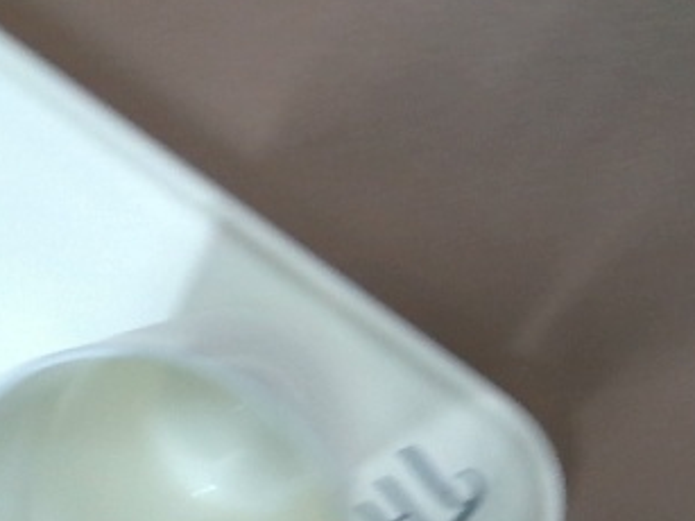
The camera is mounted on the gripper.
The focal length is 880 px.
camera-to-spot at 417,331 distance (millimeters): 210
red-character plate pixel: Not visible.
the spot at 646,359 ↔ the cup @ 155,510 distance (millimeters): 125
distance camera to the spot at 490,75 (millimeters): 207
